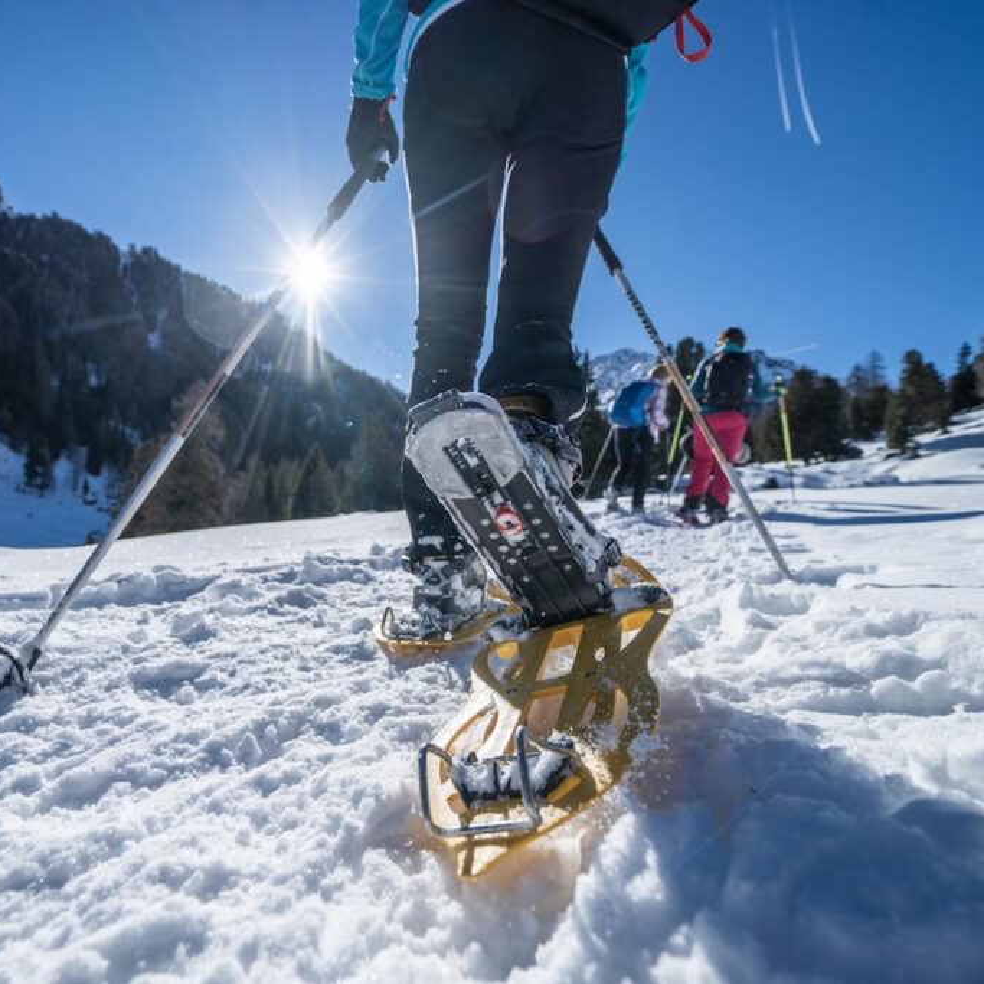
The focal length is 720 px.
Operator: How far does the snowshoe seen at [543, 726] lie from the point of view of this shot in cm? No need to be exact. Answer in JSON.
Robot: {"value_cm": 69}
Operator: At what distance from the camera does the spot at [526, 398] appear in cm? No need to be exact. Answer in JSON.
Robot: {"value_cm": 81}
Operator: Is the gap between the camera and the ski pole seen at [193, 414] smaller than 300 cm? Answer in JSON.
Robot: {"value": true}
Operator: Estimate depth: the spot at [477, 800]. Answer in cm. No need to be exact. Answer in JSON.
Robot: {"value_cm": 57}
